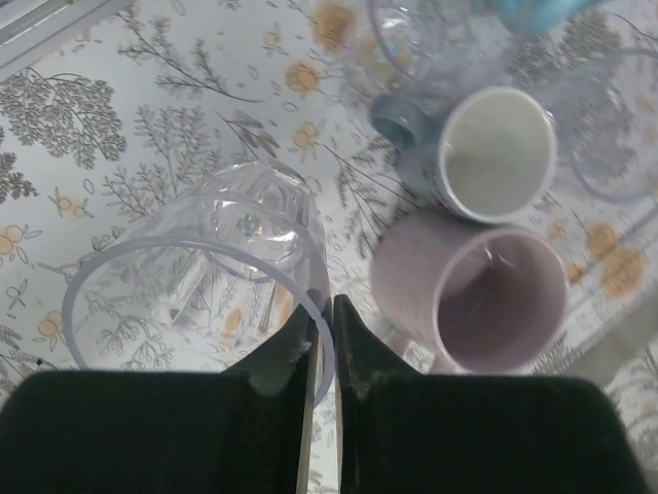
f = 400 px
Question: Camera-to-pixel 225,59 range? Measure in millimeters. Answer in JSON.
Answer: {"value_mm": 247}

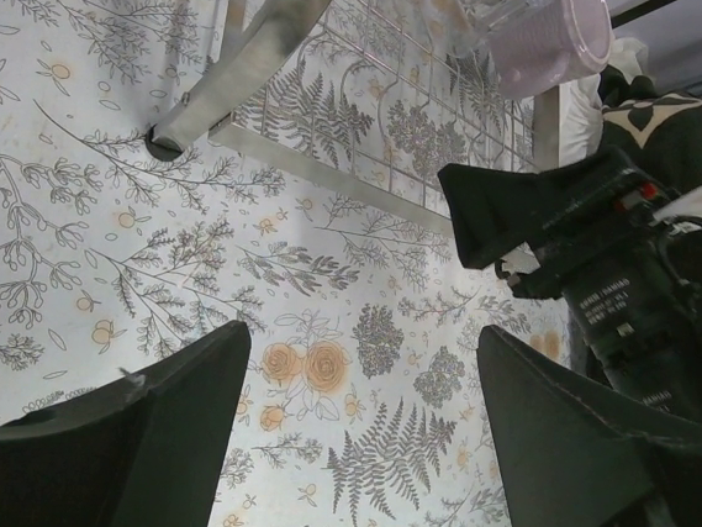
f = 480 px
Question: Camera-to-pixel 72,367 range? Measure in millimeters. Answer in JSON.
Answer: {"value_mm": 264}

